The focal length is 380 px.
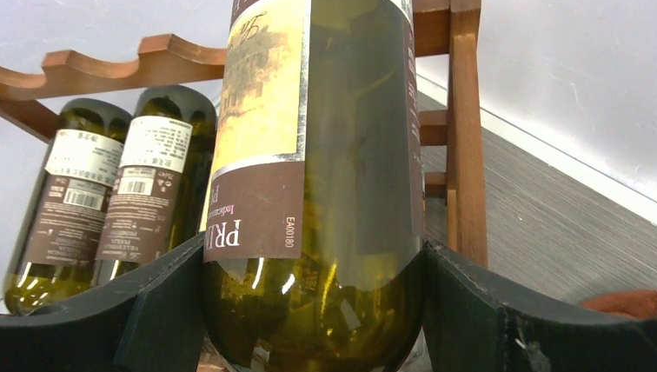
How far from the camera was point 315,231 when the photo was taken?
0.098 meters

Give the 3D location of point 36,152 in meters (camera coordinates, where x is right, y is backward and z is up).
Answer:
(-0.410, -0.517, 0.047)

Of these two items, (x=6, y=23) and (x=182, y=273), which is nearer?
(x=182, y=273)

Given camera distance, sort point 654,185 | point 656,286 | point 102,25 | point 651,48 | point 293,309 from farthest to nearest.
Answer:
point 102,25
point 654,185
point 656,286
point 651,48
point 293,309

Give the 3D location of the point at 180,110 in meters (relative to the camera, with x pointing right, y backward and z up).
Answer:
(-0.131, -0.330, 0.066)

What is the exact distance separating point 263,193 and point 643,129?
387 mm

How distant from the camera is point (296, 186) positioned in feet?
0.333

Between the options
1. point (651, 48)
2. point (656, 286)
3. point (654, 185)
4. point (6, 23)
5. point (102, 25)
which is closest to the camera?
point (651, 48)

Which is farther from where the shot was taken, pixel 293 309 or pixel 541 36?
pixel 541 36

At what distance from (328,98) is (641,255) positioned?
401 millimetres

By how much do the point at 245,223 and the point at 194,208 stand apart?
239 millimetres

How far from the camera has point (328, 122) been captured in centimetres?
10.7

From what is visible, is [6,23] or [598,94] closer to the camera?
[598,94]

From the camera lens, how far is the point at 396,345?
0.335 ft

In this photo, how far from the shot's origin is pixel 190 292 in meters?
0.110

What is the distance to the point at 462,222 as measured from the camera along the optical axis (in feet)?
0.552

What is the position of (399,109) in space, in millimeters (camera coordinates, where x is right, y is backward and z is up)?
(22, -118, 24)

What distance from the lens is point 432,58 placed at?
0.485m

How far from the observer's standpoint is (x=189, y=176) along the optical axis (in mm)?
322

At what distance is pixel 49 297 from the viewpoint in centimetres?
31.0

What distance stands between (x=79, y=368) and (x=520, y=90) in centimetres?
45.7

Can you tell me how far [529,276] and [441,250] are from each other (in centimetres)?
31.3

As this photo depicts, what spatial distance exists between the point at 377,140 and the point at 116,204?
0.268 metres
